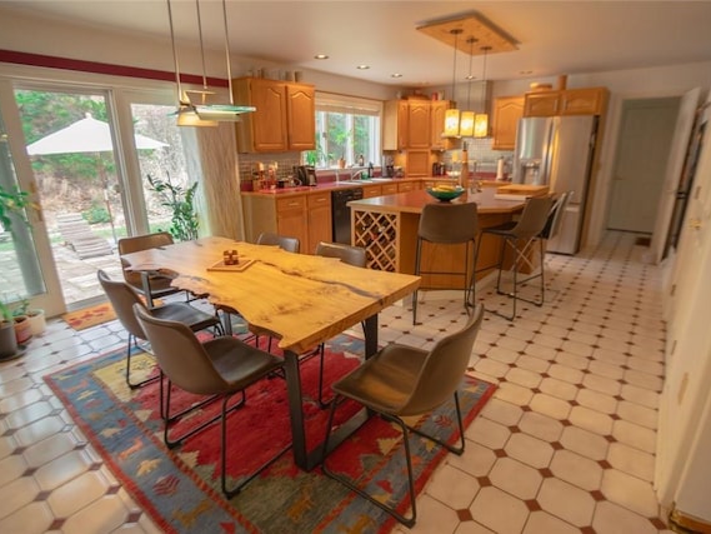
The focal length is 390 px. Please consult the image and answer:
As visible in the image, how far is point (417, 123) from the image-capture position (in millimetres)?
6591

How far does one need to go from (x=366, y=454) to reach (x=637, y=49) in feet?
16.0

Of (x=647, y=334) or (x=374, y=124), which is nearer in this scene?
(x=647, y=334)

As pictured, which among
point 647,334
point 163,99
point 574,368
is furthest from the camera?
point 163,99

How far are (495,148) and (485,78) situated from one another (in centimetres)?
106

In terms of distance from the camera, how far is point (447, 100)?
6.63 meters

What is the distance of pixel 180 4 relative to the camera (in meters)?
2.74

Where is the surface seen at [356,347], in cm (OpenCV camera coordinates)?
(1, 60, 292)

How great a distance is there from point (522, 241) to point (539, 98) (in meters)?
2.37

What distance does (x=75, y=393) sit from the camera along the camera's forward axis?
7.89 ft

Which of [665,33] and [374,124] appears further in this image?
[374,124]

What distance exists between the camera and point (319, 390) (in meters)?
2.35

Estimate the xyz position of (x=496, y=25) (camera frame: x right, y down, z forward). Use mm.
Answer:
(1191, -2034, 3283)

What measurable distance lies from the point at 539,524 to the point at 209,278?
6.22 ft

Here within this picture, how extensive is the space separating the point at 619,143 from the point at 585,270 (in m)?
2.65

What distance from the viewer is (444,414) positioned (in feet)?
7.13

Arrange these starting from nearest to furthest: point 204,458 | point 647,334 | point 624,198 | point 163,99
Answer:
point 204,458, point 647,334, point 163,99, point 624,198

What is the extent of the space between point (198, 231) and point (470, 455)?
3.61 metres

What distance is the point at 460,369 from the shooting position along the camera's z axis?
151 centimetres

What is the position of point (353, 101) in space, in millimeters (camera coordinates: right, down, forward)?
(-38, -2571, 6051)

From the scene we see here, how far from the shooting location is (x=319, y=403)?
2264 mm

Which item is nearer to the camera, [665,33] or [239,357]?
[239,357]

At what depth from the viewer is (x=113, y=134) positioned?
3646 mm
